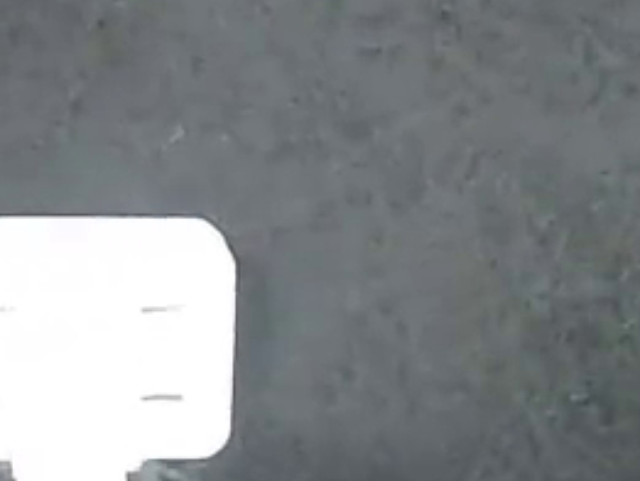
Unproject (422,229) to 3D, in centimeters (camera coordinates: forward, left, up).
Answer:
(17.2, -1.5, 0.1)

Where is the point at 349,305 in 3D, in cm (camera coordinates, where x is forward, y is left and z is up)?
(17.1, -0.4, -1.0)

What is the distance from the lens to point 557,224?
17.7 centimetres

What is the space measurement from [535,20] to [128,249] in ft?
0.246

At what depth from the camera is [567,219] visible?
0.583 ft

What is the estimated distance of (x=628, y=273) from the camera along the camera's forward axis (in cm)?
18.2

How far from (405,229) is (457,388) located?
0.088 feet

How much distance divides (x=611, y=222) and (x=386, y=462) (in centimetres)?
5.0

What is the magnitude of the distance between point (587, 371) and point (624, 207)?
0.085 ft

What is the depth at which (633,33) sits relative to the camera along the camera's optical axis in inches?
6.92

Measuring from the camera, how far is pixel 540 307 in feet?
0.587

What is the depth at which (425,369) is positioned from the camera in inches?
6.91

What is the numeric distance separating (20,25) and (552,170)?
8.1 centimetres

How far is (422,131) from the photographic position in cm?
17.0

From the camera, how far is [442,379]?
176mm

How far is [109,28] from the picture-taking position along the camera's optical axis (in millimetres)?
156

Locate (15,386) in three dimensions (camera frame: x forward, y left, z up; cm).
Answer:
(12.7, 3.5, -1.7)
